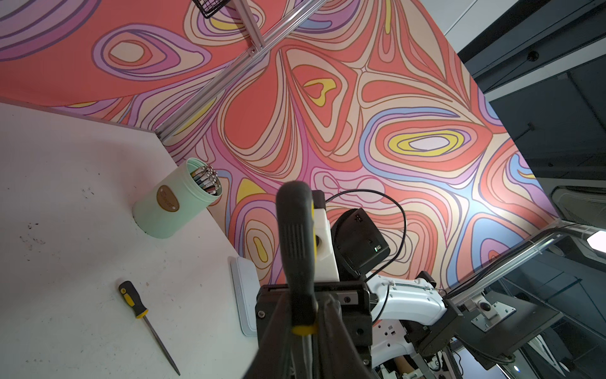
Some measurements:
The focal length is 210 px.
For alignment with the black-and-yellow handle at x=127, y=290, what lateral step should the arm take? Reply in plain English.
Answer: The side-to-side move that centers the gripper on the black-and-yellow handle at x=127, y=290 is 28.9 centimeters left.
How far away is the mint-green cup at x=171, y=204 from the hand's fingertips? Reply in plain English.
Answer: The distance separating the mint-green cup at x=171, y=204 from the fingertips is 44.3 centimeters.
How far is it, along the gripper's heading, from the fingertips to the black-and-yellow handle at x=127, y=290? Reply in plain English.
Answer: Looking down the gripper's axis, the fingertips are behind the black-and-yellow handle at x=127, y=290 by 17.4 centimeters.
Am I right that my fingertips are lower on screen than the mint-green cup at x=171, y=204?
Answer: Yes.
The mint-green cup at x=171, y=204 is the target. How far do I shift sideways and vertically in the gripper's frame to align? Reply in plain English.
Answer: To line the gripper up with the mint-green cup at x=171, y=204 in its own frame, it should move 27.7 centimeters left and 14.2 centimeters down.
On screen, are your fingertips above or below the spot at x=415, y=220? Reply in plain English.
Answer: The fingertips appear below the spot at x=415, y=220 in the picture.
